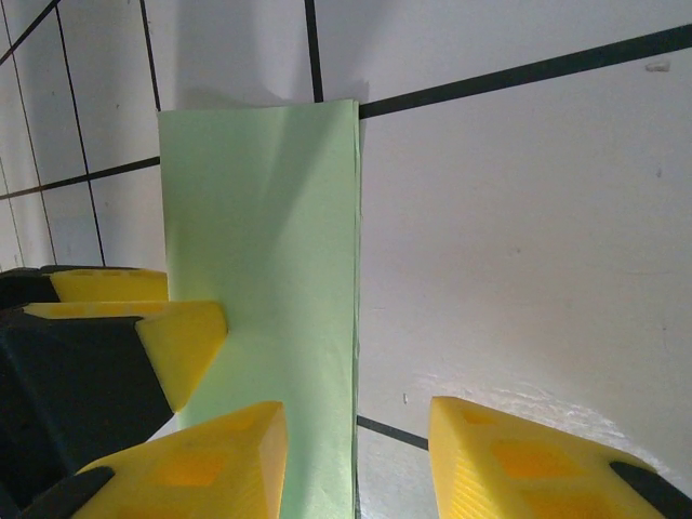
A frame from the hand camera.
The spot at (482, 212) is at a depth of 4.1 in.
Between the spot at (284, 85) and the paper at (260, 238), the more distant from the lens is the paper at (260, 238).
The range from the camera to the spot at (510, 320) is 4.2 in.
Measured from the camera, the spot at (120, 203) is 9.4 in away.
